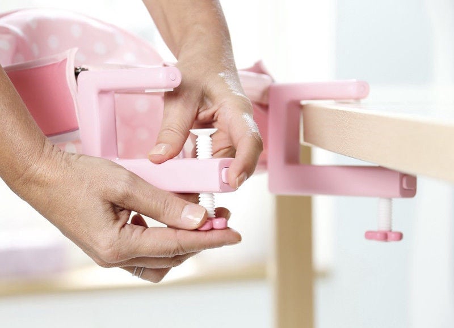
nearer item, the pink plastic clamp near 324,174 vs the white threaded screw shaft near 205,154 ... the white threaded screw shaft
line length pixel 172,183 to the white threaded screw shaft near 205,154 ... 3.2cm
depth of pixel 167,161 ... 66.6cm
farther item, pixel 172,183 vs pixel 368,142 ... pixel 172,183
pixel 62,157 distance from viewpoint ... 66.6cm
